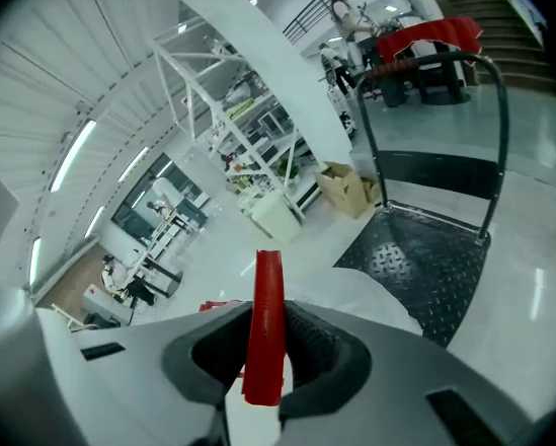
Operator: The spot at pixel x=239, y=233 is it farther from camera than the spot at pixel x=344, y=156?
Robot: Yes.
Operator: What's the camera's distance to the spot at pixel x=171, y=299?
Robot: 2.0m.
Operator: Tell me the distance between the camera and the spot at pixel x=328, y=220.
Robot: 1.3m.
Operator: What is the depth value of the spot at pixel x=328, y=148?
Robot: 1.1m.
Operator: Need the closer of the spot at pixel x=239, y=236 and the spot at pixel x=299, y=125 to the camera.
Robot: The spot at pixel x=299, y=125.
